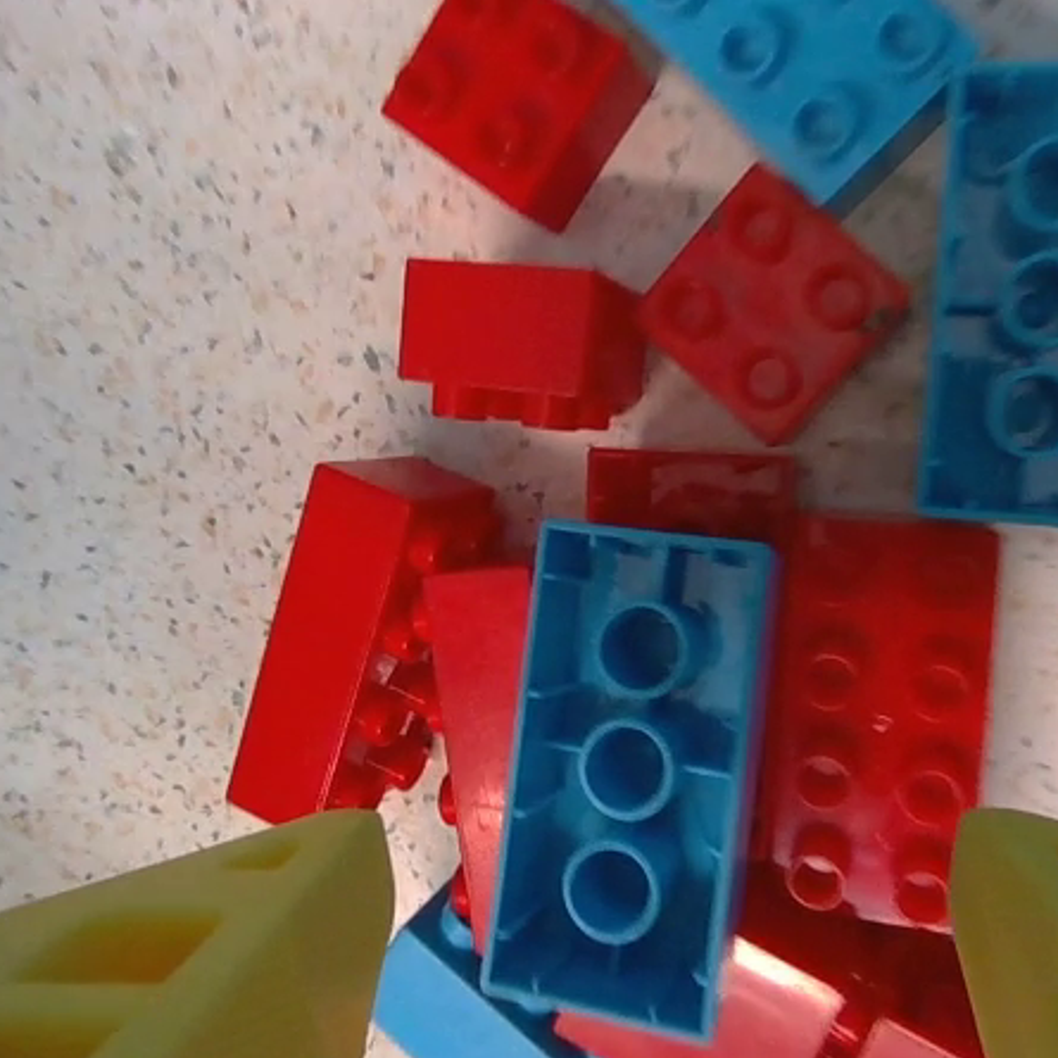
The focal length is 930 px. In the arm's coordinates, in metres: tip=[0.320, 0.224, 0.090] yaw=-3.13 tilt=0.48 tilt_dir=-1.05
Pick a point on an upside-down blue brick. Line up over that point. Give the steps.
Upside-down blue brick: pixel (628, 759)
Going straight down, the gripper lands at: (726, 757)
Gap right in the picture ≈ -0.013 m
Gap up in the picture ≈ -0.002 m
Picture right, in the arm's axes = (cos(yaw), sin(yaw)) = (cos(-3.13), sin(-3.13)) = (-1.000, -0.012)
Picture up, in the arm's axes = (-sin(yaw), cos(yaw)) = (0.012, -1.000)
Move = gap right × picture right + gap up × picture up = -0.013 × (-1.000, -0.012) + (-0.002) × (0.012, -1.000) = (0.013, 0.002) m
Goal = tip + move = (0.320, 0.224) + (0.013, 0.002) = (0.333, 0.226) m
Length of the move = √(0.013² + 0.002²) = 0.013 m
Lined up to begin with (within 0.02 m)? 0.013 < 0.02, so yes
